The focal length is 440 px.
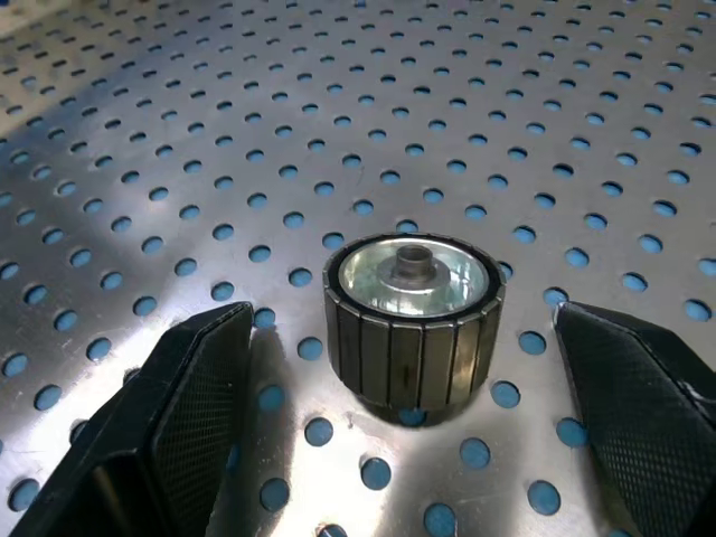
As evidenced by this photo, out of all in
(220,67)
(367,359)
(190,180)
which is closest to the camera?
(367,359)

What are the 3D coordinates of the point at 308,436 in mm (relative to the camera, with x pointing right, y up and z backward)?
(-10, -36, -96)

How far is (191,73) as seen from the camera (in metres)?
0.188

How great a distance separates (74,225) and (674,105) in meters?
0.210

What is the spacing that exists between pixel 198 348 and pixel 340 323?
0.027m

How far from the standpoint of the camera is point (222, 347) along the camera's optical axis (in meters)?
0.080

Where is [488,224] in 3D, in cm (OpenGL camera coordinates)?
(3.9, 1.4, -12.9)

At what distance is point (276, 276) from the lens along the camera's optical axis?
0.120 metres

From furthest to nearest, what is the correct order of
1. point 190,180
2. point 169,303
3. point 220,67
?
point 220,67, point 190,180, point 169,303

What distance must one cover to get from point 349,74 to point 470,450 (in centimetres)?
14.9

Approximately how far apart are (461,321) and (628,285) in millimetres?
63

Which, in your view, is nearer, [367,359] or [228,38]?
[367,359]

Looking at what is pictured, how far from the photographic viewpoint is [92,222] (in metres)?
0.137

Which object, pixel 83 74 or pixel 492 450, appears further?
pixel 83 74

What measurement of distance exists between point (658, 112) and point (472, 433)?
0.462 feet

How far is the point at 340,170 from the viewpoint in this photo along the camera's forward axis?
0.144 m

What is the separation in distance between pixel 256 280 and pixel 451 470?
6.8cm

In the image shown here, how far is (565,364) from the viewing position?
0.103 metres

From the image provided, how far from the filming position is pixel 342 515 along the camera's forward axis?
0.086 meters

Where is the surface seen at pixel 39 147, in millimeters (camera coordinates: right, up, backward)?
(-121, 48, -165)

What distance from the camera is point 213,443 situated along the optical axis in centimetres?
7.3

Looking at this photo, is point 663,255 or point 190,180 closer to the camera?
point 663,255

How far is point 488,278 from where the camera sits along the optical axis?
9.1 centimetres
